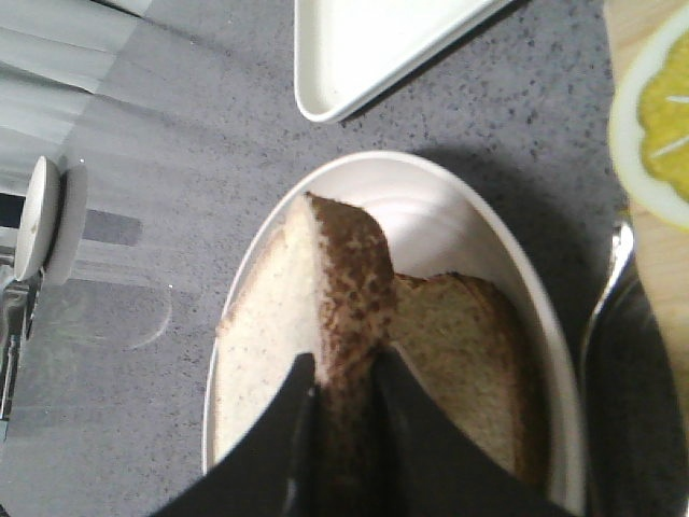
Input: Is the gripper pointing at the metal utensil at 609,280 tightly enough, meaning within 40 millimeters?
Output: No.
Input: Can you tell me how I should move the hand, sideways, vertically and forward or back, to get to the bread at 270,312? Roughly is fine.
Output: 23 millimeters left, 2 millimeters up and 34 millimeters forward.
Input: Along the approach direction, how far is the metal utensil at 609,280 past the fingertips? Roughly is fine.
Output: Around 28 millimeters.
